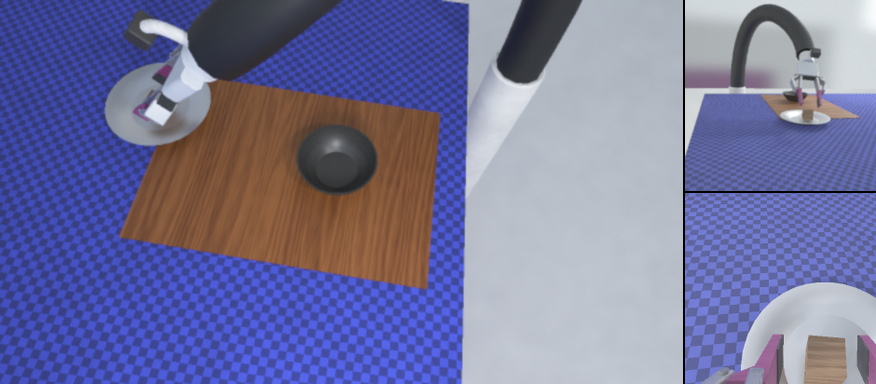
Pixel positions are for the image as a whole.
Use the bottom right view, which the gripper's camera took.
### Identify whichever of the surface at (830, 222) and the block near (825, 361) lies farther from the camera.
the surface at (830, 222)

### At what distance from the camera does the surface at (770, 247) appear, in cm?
29.1 centimetres

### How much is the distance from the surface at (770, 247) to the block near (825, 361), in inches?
6.9 inches

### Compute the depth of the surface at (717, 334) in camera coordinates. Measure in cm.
22.3 centimetres

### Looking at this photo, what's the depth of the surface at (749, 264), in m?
0.275 metres

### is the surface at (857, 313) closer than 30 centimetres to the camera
yes

